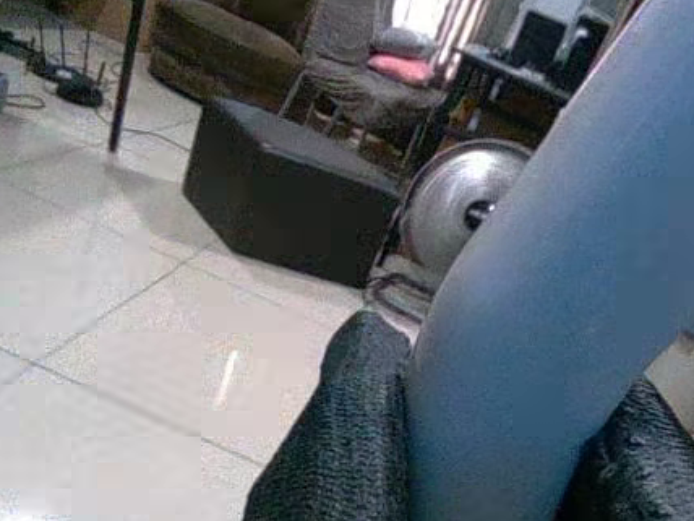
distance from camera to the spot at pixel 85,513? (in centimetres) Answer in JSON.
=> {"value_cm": 84.3}
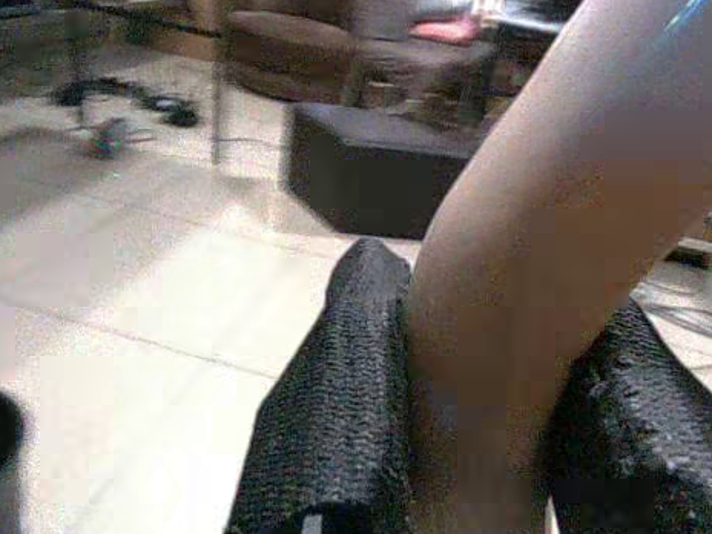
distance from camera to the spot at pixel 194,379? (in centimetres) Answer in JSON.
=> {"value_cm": 118.7}
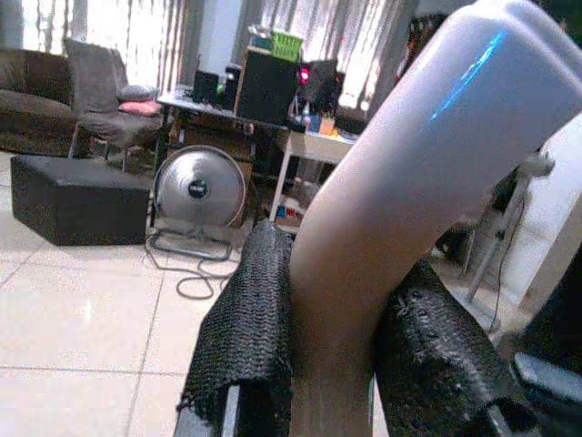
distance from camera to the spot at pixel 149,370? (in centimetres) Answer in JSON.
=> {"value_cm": 102.9}
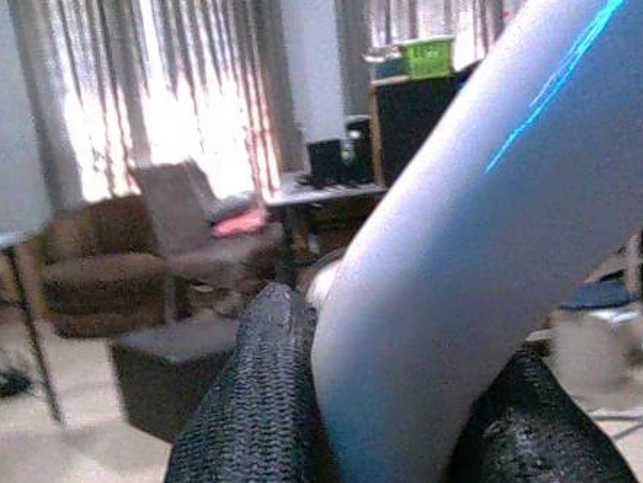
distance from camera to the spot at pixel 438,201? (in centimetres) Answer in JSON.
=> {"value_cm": 6.3}
